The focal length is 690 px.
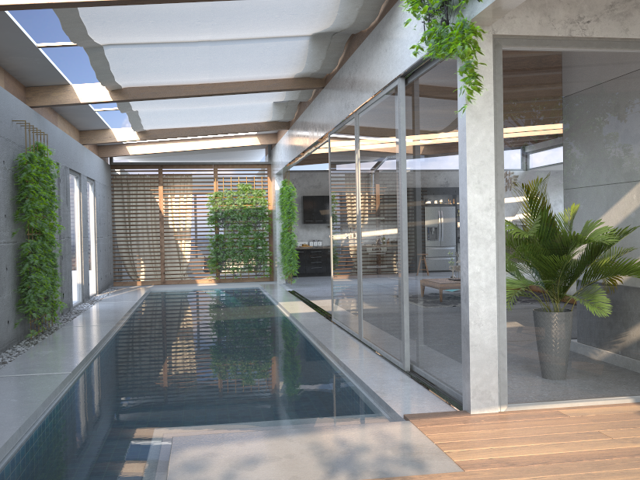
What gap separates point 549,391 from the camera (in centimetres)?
498

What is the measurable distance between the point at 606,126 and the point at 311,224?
15.2m

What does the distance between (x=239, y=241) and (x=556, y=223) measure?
13.4 meters

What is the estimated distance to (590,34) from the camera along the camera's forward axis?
16.2 ft

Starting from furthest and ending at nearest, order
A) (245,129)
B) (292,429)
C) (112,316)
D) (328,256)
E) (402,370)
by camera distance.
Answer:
(328,256) → (245,129) → (112,316) → (402,370) → (292,429)

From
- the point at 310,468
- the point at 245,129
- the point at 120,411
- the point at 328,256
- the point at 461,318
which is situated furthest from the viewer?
the point at 328,256

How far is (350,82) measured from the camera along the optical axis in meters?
8.38

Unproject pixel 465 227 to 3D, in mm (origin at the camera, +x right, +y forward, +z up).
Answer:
(1023, 4841, 84)

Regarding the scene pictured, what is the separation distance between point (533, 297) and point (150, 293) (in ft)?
39.7

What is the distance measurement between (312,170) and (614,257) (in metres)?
15.3

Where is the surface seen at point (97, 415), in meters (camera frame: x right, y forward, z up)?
(-1.72, 5.32, -1.36)

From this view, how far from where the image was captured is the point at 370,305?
302 inches

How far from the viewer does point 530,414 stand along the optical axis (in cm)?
479

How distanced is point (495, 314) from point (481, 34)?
1.91m

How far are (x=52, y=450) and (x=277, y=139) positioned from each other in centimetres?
1274

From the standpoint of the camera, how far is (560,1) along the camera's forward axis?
490 cm

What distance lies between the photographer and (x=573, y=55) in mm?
4983

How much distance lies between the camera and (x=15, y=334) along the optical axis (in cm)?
834

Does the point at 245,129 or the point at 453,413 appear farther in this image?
the point at 245,129

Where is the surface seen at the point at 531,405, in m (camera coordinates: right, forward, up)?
(1.51, 4.92, -1.18)

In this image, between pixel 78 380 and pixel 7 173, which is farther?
pixel 7 173

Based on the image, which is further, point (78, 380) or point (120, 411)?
point (78, 380)

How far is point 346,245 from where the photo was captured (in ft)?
29.3
